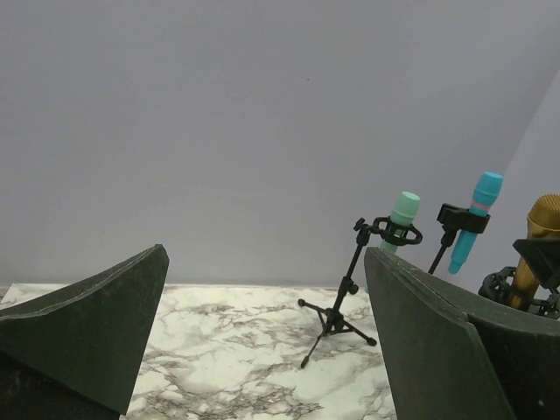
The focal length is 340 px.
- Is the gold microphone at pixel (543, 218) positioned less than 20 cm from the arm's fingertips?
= no
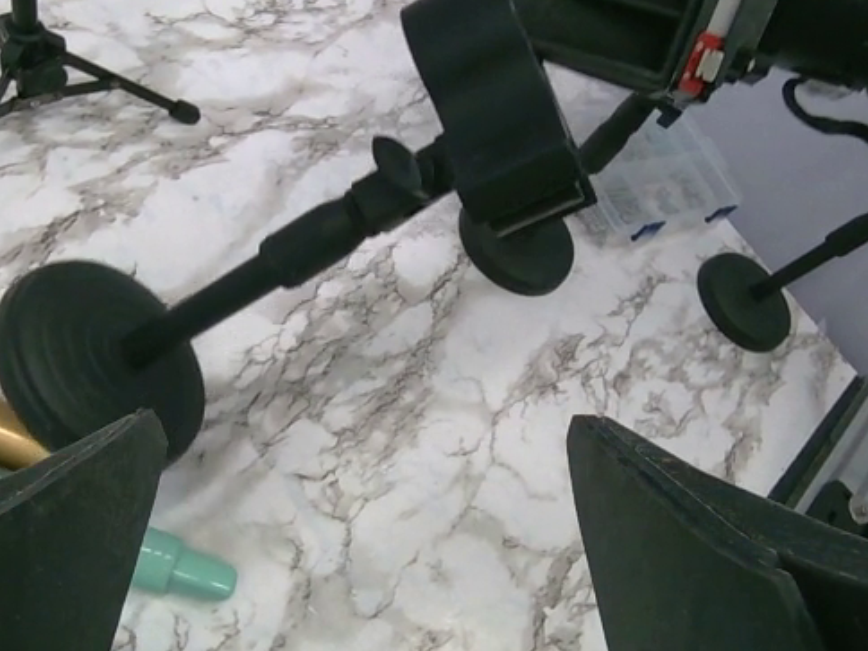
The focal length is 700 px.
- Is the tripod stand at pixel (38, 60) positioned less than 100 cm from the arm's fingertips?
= yes
